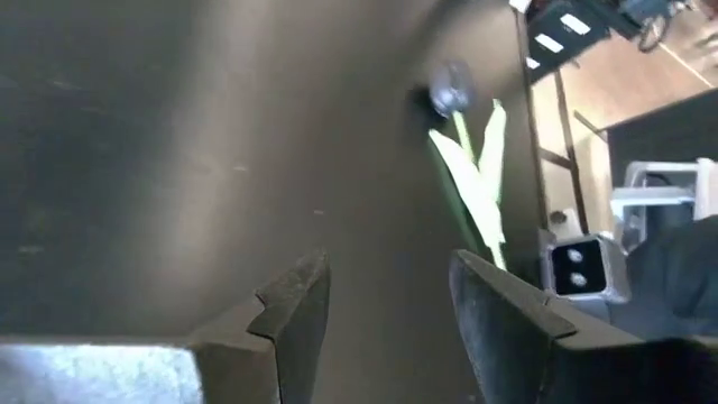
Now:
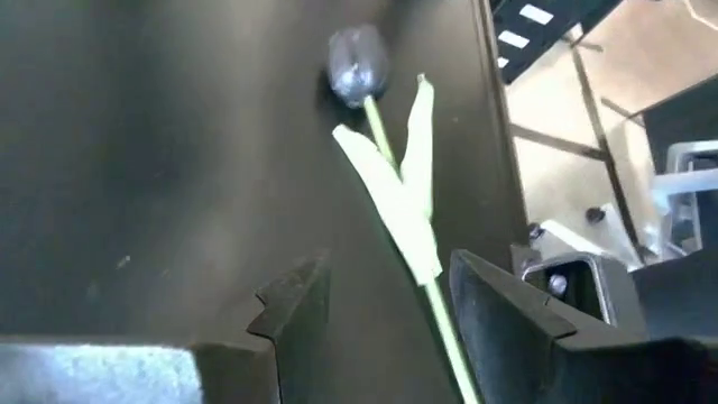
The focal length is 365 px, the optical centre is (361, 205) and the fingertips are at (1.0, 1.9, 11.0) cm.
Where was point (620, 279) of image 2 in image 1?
[620, 263]
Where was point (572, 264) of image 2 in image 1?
[583, 244]
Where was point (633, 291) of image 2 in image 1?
[626, 277]
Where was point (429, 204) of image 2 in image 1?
[498, 191]
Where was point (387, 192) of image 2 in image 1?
[468, 181]
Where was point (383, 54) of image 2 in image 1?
[472, 82]
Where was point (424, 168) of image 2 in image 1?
[496, 166]
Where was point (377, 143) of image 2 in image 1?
[461, 143]
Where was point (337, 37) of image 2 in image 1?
[441, 66]
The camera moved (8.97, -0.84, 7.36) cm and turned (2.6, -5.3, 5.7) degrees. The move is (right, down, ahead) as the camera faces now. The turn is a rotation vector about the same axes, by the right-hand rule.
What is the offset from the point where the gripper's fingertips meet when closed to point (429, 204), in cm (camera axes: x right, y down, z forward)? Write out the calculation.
In image 1: (498, 191)
Lens distortion: small
Corrected for the turn = (498, 191) rotated by (-2.6, 5.3, -5.7) degrees = (536, 192)
Parallax in x = 536 - 429 = 107 px
Pixels from centre = 536 - 361 = 175 px
Depth = (focal length * move right - pixels from centre * move ahead) / parallax = (365 * 8.97 - 175 * 7.36) / 107 = (3274.05 - 1288) / 107 = 1986.05 / 107 = 18.6 cm
Right of the camera = (x - centre x) * depth / focal length = (429 - 361) * 18.6 / 365 = 3.5 cm
Down from the camera = (y - centre y) * depth / focal length = (204 - 205) * 18.6 / 365 = -0.1 cm
Offset = (right, down, depth) - fingertips = (3.5, -0.1, 18.6) - (1.0, 1.9, 11.0) = (2.5, -2.0, 7.6) cm
Between the fingers? no
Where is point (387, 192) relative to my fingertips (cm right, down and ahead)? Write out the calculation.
In image 1: (468, 181)
Lens distortion: small
Corrected for the turn = (468, 181) rotated by (-2.6, 5.3, -5.7) degrees = (503, 185)
Parallax in x = 503 - 387 = 116 px
Pixels from centre = 503 - 361 = 142 px
Depth = (focal length * move right - pixels from centre * move ahead) / parallax = (365 * 8.97 - 142 * 7.36) / 116 = (3274.05 - 1045.12) / 116 = 2228.93 / 116 = 19.2 cm
Right of the camera = (x - centre x) * depth / focal length = (387 - 361) * 19.2 / 365 = 1.4 cm
Down from the camera = (y - centre y) * depth / focal length = (192 - 205) * 19.2 / 365 = -0.7 cm
Offset = (right, down, depth) - fingertips = (1.4, -0.7, 19.2) - (1.0, 1.9, 11.0) = (0.4, -2.6, 8.2) cm
Between the fingers? no
